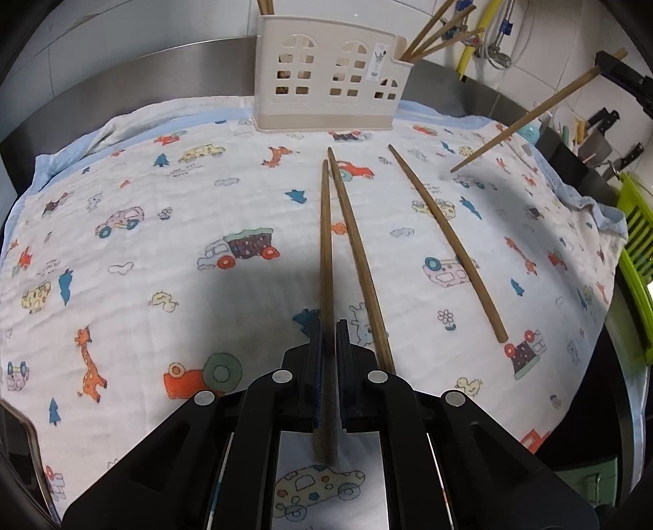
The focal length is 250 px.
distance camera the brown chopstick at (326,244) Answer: 17.0 cm
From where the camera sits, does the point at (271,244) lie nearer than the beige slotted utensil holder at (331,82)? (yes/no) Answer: yes
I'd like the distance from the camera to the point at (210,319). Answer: 12.7 cm
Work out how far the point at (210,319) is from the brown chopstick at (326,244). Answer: 8.9 cm
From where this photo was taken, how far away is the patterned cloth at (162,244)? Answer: 14.8 cm
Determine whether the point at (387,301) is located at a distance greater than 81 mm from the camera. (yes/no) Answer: yes
